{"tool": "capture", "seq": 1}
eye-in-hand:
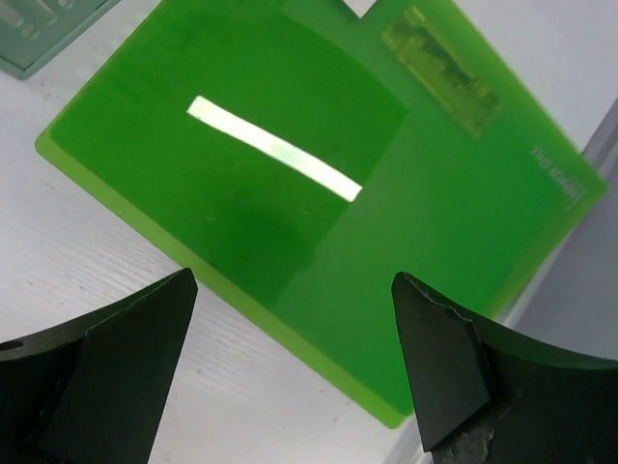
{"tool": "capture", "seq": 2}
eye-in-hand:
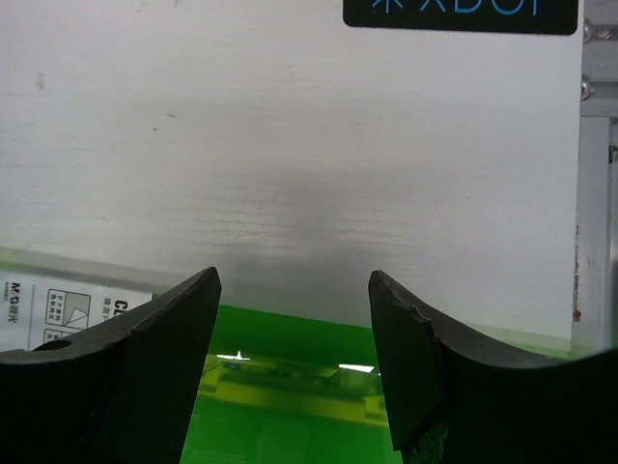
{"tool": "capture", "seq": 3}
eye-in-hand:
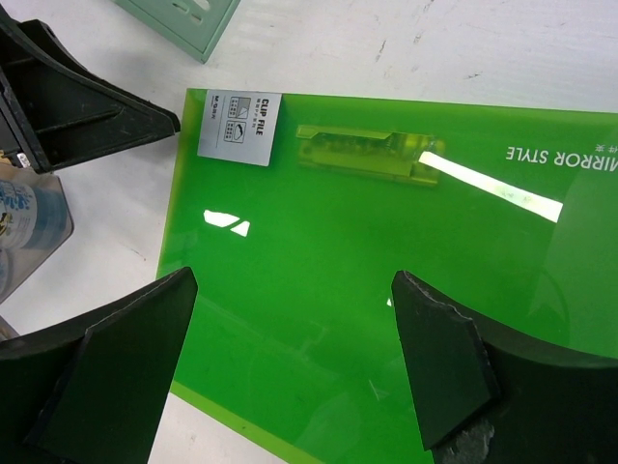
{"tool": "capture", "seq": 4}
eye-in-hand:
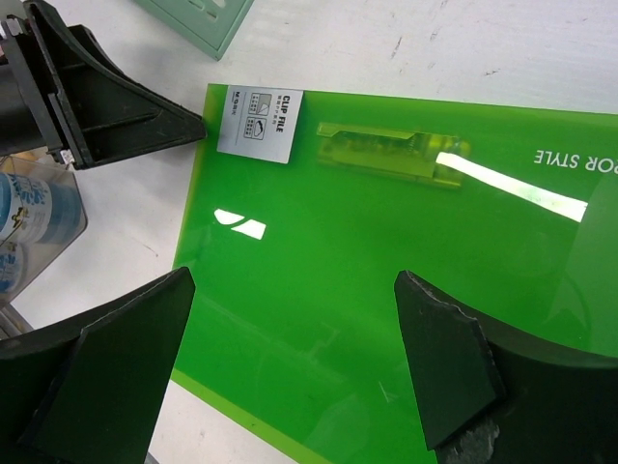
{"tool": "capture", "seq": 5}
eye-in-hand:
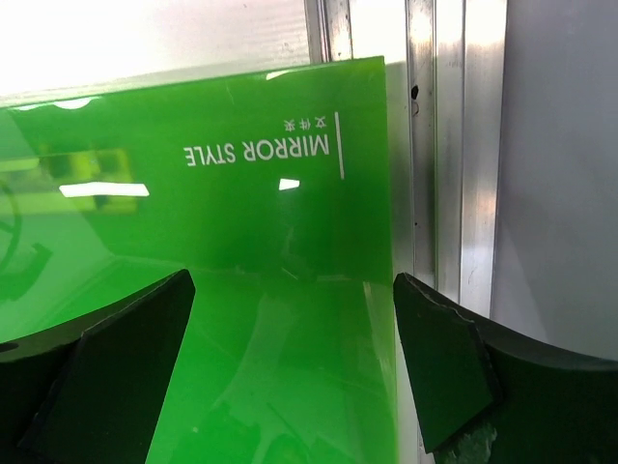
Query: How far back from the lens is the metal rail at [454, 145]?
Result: 13.2 cm
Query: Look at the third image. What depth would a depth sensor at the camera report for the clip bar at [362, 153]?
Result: 25.1 cm
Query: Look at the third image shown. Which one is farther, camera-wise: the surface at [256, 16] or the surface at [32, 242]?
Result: the surface at [32, 242]
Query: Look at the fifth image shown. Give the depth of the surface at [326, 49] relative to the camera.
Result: 12.6 cm
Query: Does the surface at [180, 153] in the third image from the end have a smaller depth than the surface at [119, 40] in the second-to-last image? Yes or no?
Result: yes
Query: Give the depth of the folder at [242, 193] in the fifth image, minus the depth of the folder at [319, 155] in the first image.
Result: -11.5 cm
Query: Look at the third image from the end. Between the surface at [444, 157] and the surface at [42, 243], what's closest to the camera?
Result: the surface at [444, 157]
